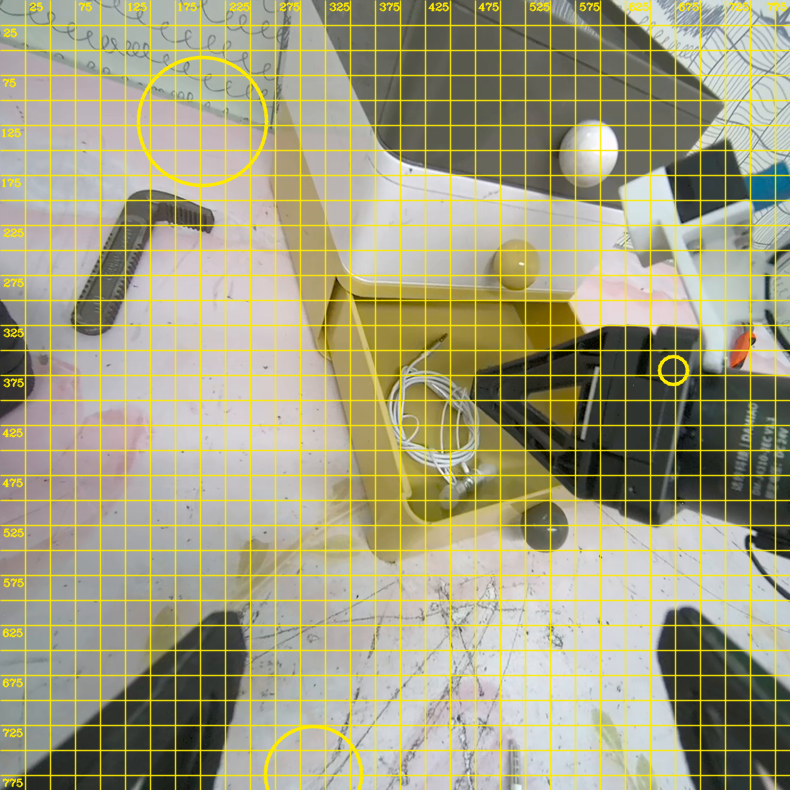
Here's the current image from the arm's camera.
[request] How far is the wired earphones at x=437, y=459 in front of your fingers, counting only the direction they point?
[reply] 0.172 m
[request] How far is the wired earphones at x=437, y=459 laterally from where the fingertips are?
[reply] 0.009 m to the left
